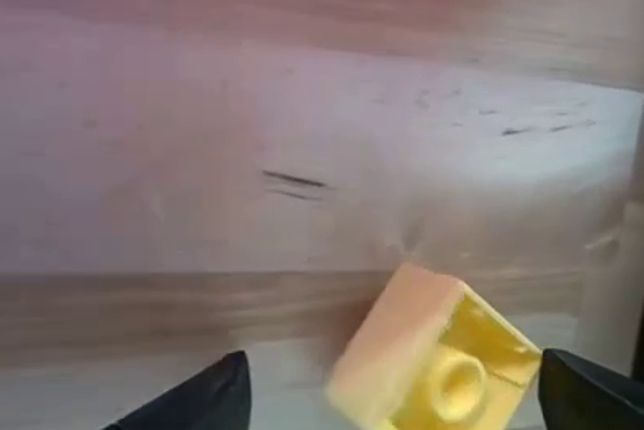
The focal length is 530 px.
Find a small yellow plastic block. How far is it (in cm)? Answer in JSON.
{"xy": [437, 365], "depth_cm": 9.7}
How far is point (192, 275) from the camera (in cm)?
10.5
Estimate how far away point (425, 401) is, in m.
0.098
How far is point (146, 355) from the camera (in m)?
0.106
